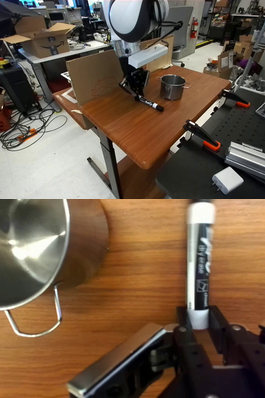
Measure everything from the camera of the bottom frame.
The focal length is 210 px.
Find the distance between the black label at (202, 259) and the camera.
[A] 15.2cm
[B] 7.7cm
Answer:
A
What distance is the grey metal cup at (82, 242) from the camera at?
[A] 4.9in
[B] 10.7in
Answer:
A
